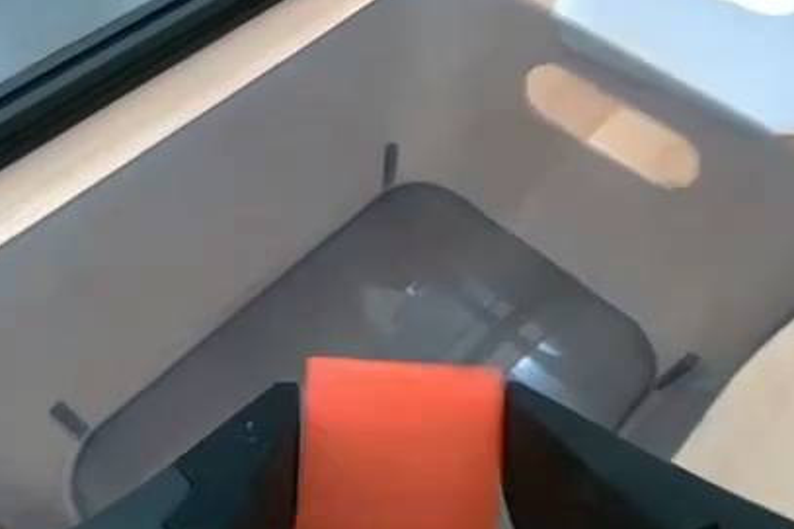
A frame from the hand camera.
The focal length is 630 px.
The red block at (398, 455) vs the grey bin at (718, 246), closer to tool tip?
The red block
